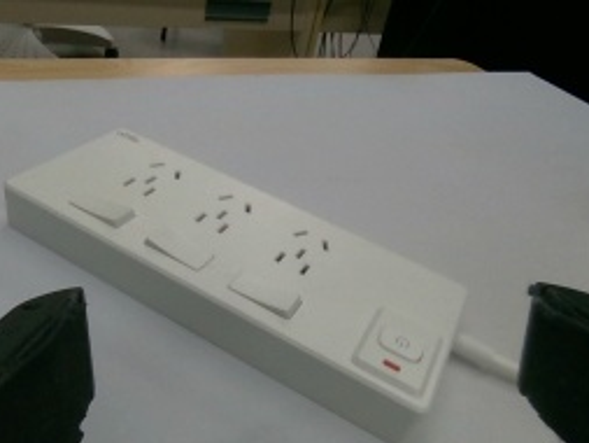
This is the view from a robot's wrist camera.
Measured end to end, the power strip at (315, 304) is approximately 21.1 centimetres.
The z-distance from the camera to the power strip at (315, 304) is 21.4 centimetres.
